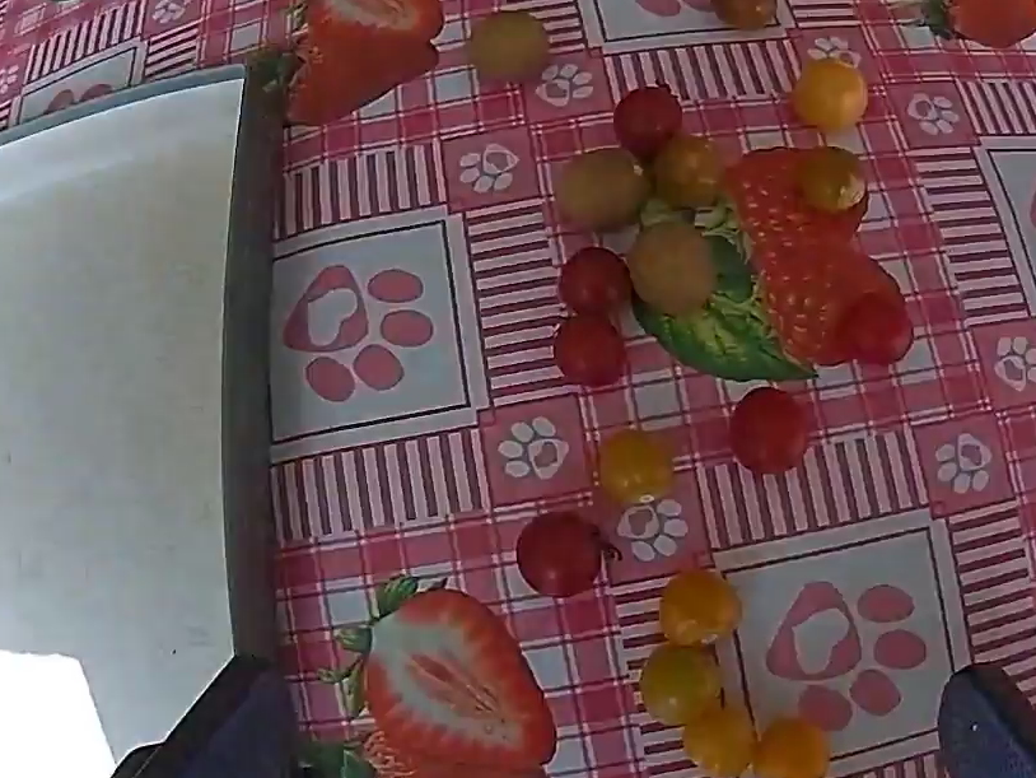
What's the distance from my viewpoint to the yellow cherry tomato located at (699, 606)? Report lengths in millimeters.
197 millimeters.

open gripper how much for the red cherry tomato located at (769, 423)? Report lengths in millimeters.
22 millimeters.

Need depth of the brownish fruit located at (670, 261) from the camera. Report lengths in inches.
8.4 inches.

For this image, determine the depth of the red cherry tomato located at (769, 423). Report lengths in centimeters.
21.0 centimeters.

